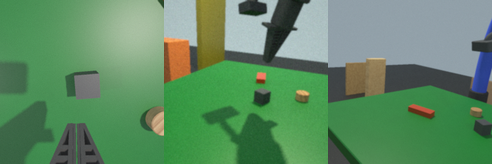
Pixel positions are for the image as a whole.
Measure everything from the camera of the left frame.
Please identify which of point (x=115, y=160) and the cube at (x=87, y=84) is nearest the camera.
cube at (x=87, y=84)

Please identify which of point (x=116, y=130) and point (x=63, y=30) is nearest the camera.
point (x=63, y=30)

From the camera, how far is the cylinder at (x=161, y=120)? I need it in inches. Number only.
8.5

How far does point (x=65, y=94) lie from the point of view of this shot? I need it in inches. Number only.
8.9

Looking at this photo, what's the depth of point (x=108, y=122)? I need it in inches. Number only.
9.3

